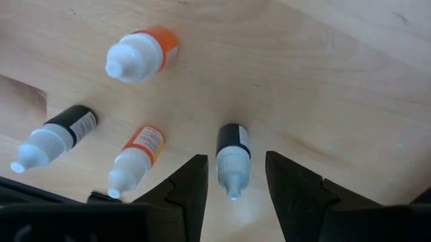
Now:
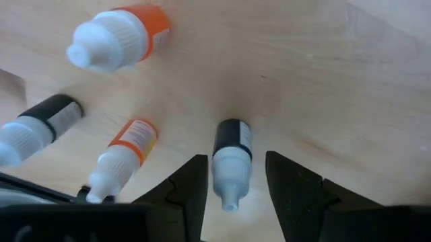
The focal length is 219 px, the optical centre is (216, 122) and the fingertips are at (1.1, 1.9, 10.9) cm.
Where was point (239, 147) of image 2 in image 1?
[239, 146]
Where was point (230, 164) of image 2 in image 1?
[232, 160]
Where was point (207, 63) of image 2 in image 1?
[209, 75]
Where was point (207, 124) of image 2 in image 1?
[209, 128]
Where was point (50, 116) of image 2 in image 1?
[71, 124]
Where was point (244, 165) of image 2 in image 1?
[244, 161]
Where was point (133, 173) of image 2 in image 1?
[145, 173]
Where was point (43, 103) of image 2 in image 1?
[64, 113]
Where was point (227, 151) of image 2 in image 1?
[229, 150]
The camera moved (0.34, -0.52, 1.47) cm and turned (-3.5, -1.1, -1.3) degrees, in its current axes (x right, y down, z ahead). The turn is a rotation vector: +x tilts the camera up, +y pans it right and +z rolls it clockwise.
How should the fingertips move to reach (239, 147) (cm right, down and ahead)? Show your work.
Same point in image 1: (239, 146)
Lens distortion: small
Corrected for the turn = (239, 146) rotated by (3.5, 1.1, 1.3) degrees = (243, 133)
Disparity in y = 133 − 147 = -14 px
Pixels from centre = 133 − 122 = 11 px
Depth = (focal length × move down − pixels from centre × move ahead) / disparity = (219 × (-0.52) − 11 × 1.47) / (-14) = (-113.88 − 16.17) / (-14) = -130.05 / (-14) = 9.3 cm
Right of the camera = (x − centre x) × depth / focal length = (239 − 216) × 9.3 / 219 = 1.0 cm
Down from the camera = (y − centre y) × depth / focal length = (147 − 122) × 9.3 / 219 = 1.1 cm
Offset = (right, down, depth) − fingertips = (1.0, 1.1, 9.3) − (1.1, 1.9, 10.9) = (-0.1, -0.8, -1.6) cm
Would the fingertips close on that exact spot? maybe
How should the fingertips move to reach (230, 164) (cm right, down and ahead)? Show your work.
Same point in image 1: (232, 160)
Lens distortion: small
Corrected for the turn = (232, 160) rotated by (3.5, 1.1, 1.3) degrees = (235, 147)
Disparity in y = 147 − 164 = -17 px
Pixels from centre = 147 − 122 = 25 px
Depth = (focal length × move down − pixels from centre × move ahead) / disparity = (219 × (-0.52) − 25 × 1.47) / (-17) = (-113.88 − 36.75) / (-17) = -150.63 / (-17) = 8.9 cm
Right of the camera = (x − centre x) × depth / focal length = (230 − 216) × 8.9 / 219 = 0.6 cm
Down from the camera = (y − centre y) × depth / focal length = (164 − 122) × 8.9 / 219 = 1.7 cm
Offset = (right, down, depth) − fingertips = (0.6, 1.7, 8.9) − (1.1, 1.9, 10.9) = (-0.5, -0.2, -2.0) cm
Would the fingertips close on that exact spot? yes
